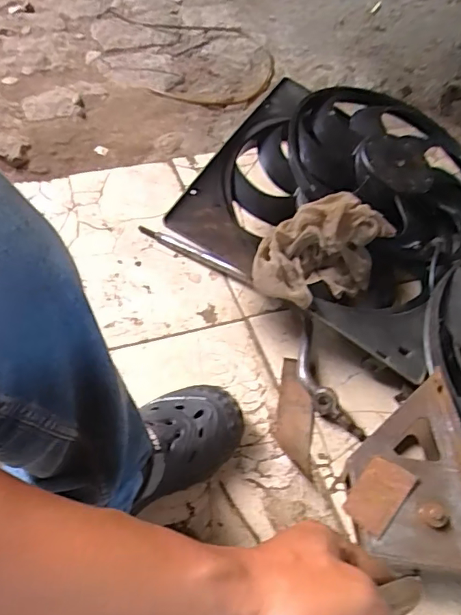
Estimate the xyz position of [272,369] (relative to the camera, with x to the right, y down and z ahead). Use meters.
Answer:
(0.059, 0.089, 0.702)

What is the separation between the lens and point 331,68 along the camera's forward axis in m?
1.08

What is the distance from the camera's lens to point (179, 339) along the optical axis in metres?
0.72

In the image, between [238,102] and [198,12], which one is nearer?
[238,102]

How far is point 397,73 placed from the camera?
43.92 inches

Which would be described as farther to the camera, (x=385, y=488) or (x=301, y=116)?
(x=301, y=116)

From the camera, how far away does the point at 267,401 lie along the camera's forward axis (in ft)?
2.21

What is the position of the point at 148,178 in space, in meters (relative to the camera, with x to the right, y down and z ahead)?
(-0.148, -0.231, 0.914)

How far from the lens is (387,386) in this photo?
68.7cm

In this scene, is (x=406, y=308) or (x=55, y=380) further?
(x=406, y=308)

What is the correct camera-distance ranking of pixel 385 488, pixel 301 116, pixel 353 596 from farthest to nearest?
pixel 301 116, pixel 385 488, pixel 353 596

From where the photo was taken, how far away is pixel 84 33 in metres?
1.12

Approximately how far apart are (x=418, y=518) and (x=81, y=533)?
435 millimetres

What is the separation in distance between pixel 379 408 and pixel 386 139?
0.42 m

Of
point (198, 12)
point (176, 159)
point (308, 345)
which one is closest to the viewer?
point (308, 345)

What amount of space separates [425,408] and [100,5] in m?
1.19

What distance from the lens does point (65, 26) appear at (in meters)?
1.14

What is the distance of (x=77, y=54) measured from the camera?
43.34 inches

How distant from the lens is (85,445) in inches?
15.40

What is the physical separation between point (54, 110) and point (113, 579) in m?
0.93

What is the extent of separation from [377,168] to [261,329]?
30.5 centimetres

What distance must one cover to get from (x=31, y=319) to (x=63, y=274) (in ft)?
0.12

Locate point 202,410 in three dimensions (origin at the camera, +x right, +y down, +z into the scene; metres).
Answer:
(-0.034, 0.125, 0.593)
